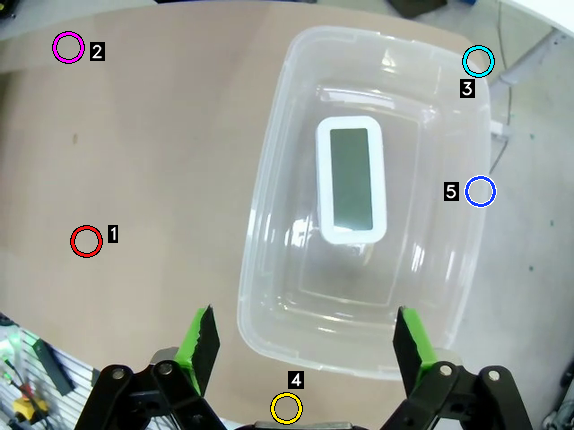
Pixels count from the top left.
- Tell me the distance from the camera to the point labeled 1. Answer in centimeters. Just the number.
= 42.6
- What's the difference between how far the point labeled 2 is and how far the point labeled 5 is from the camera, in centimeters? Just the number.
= 16.2
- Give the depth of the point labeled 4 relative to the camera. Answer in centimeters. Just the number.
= 39.2
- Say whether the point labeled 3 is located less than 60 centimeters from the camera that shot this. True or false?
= True.
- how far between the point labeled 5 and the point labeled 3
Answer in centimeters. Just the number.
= 22.8
